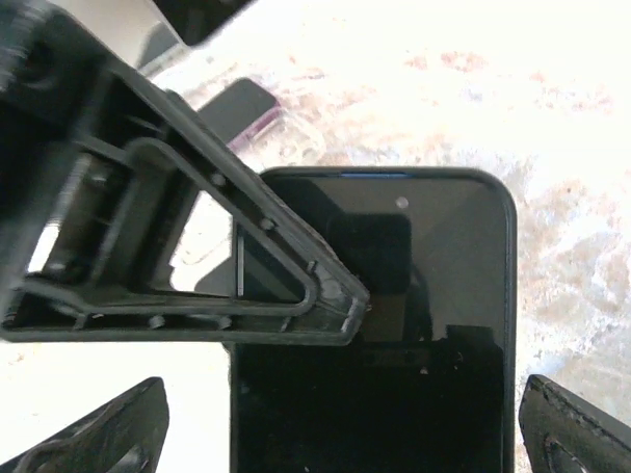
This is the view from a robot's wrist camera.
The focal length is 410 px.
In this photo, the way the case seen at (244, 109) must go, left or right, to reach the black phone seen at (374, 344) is right.
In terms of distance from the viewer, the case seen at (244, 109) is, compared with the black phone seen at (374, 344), farther.
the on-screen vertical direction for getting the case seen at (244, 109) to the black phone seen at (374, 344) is down
